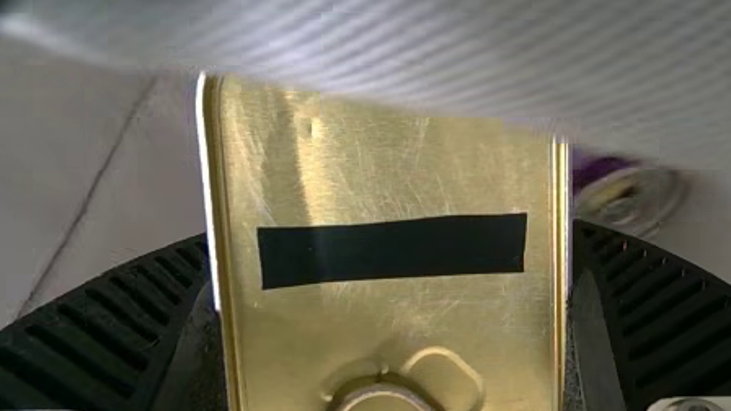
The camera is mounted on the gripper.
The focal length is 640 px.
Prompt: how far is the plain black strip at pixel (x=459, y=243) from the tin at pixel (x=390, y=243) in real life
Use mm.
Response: About 11 millimetres.

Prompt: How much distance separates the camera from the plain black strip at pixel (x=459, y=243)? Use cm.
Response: About 10.1 centimetres.

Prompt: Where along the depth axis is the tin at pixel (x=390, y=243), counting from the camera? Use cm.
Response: About 9.9 centimetres.

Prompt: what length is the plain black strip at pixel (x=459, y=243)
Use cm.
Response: About 4.1 centimetres.

